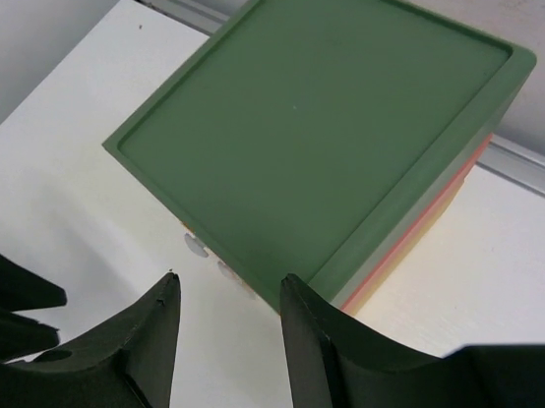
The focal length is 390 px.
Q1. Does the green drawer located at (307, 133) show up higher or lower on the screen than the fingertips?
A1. In the shot, the green drawer located at (307, 133) appears higher than the fingertips.

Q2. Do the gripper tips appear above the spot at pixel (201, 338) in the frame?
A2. Yes.

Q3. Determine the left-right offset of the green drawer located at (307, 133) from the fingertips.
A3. It's 1.8 inches right.

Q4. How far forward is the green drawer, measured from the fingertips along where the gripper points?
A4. Roughly 4.4 inches.

